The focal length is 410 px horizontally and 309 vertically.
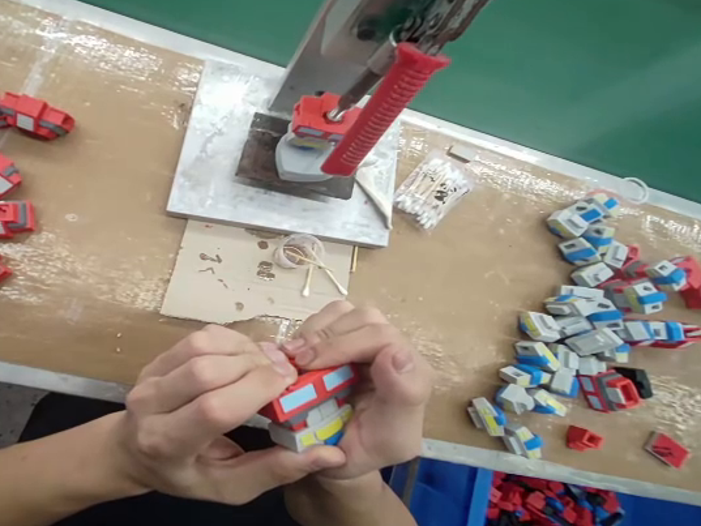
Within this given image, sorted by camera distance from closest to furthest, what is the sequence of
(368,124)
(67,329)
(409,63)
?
1. (409,63)
2. (368,124)
3. (67,329)

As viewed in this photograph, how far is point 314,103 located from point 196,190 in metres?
0.124

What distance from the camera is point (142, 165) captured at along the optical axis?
1.042ft

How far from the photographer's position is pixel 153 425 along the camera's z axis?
14.5 centimetres

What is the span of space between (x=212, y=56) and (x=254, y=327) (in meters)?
0.328

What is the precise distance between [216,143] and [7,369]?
0.959 ft

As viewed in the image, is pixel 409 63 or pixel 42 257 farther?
pixel 42 257

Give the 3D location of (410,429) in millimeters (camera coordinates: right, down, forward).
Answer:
(22, 88, 175)

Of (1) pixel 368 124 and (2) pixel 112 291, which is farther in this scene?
(2) pixel 112 291

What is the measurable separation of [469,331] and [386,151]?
0.791 ft

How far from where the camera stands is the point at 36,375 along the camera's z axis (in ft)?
0.843

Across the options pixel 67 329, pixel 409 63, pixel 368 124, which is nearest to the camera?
pixel 409 63

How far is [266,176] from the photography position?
0.323 m

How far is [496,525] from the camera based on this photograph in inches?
24.71

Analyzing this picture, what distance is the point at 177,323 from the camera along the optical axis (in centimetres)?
30.6

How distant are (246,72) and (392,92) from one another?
228 millimetres

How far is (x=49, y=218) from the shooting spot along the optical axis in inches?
10.98

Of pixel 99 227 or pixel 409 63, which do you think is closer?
pixel 409 63

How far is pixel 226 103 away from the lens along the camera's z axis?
34.9 cm

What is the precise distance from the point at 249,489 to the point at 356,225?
0.275m

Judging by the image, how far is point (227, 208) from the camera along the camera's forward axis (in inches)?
12.87

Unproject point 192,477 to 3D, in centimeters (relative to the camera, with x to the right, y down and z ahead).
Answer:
(-6.9, 12.7, 16.9)

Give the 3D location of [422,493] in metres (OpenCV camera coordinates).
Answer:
(0.092, 0.417, 0.605)
